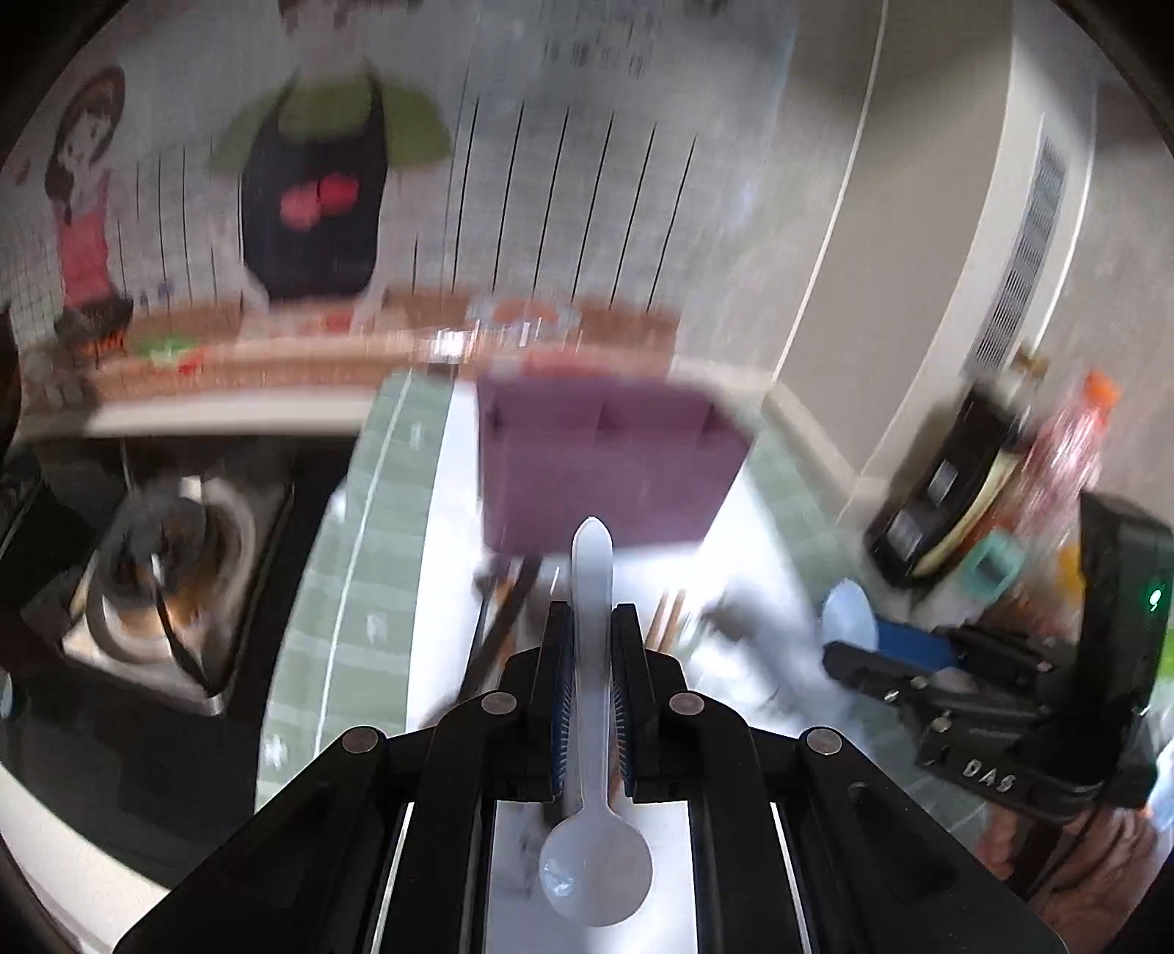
the pink utensil box width across: 120 millimeters
the pink utensil box camera distance: 282 millimeters
